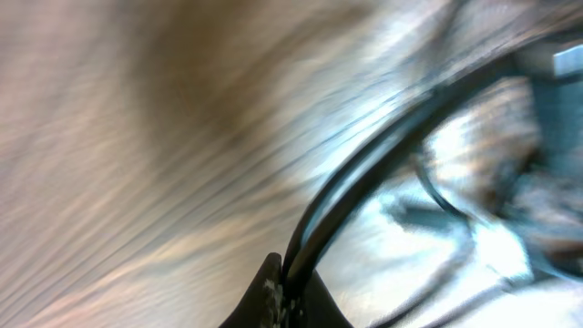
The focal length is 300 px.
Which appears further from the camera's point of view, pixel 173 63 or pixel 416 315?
pixel 416 315

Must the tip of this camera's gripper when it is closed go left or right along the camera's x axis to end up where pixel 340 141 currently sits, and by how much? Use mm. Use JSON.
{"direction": "right", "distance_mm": 19}

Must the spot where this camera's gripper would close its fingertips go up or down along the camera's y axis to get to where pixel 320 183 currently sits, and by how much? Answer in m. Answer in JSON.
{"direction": "up", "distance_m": 0.026}

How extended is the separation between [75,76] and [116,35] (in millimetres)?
22

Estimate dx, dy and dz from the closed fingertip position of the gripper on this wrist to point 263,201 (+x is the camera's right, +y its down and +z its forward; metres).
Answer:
(-0.012, -0.017, 0.035)

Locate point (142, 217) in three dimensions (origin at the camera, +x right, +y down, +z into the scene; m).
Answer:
(-0.069, 0.024, 0.135)

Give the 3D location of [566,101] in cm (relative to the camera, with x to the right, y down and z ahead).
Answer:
(9.8, -2.2, 10.4)

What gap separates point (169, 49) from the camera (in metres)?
0.095

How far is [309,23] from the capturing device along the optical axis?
9.0 cm

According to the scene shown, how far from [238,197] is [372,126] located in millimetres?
63

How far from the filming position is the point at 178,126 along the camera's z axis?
0.360 feet

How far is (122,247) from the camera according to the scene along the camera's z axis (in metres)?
0.147

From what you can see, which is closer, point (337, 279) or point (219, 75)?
point (219, 75)

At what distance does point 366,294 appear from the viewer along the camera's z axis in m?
0.169

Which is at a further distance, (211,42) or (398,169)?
(398,169)

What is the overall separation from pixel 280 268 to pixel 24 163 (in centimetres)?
11.6

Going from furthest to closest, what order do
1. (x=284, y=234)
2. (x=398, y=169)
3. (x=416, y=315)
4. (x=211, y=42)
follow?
(x=416, y=315) > (x=284, y=234) > (x=398, y=169) > (x=211, y=42)

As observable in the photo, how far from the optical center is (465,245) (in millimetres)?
146

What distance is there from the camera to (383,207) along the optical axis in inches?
5.17

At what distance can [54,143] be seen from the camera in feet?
0.374

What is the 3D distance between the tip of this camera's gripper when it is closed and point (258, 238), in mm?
50

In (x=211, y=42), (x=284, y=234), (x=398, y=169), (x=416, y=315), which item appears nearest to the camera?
(x=211, y=42)

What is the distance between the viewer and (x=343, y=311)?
17.9cm

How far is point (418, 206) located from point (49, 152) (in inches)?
6.09

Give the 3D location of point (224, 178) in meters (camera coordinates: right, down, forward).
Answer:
(-0.028, 0.006, 0.123)

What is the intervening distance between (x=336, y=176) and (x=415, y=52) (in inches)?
2.12
